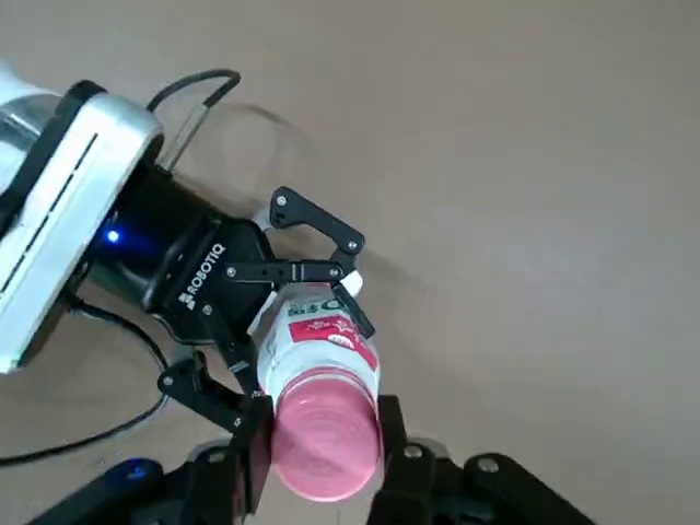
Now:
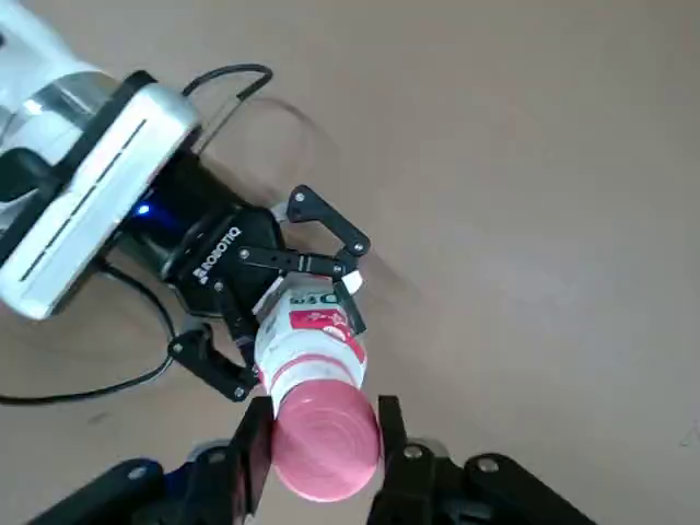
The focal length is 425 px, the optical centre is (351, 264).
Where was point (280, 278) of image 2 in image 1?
[274, 293]
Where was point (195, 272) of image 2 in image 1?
[180, 298]
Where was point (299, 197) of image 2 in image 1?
[280, 200]
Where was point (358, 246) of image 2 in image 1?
[352, 244]
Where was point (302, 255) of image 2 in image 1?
[294, 263]
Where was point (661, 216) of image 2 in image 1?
[665, 180]
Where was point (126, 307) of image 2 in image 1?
[114, 344]
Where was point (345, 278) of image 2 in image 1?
[343, 280]
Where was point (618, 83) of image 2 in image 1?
[604, 47]
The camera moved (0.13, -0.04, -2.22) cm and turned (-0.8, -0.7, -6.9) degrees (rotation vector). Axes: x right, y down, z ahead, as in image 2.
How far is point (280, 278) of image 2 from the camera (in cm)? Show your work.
Same point in image 1: (274, 293)
Lens distortion: small
With the camera's turn undone = (274, 293) rotated by (0.8, 0.7, 6.9) degrees = (277, 278)
Disparity in x = 277 − 280 = -3 px, too small to triangulate
Depth ≈ 26.2 cm
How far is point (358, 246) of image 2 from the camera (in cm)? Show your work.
Same point in image 1: (352, 244)
Lens distortion: small
With the camera's turn undone = (352, 244) rotated by (0.8, 0.7, 6.9) degrees = (360, 239)
Disparity in y = 239 − 246 = -7 px, too small to triangulate
Depth ≈ 26.0 cm
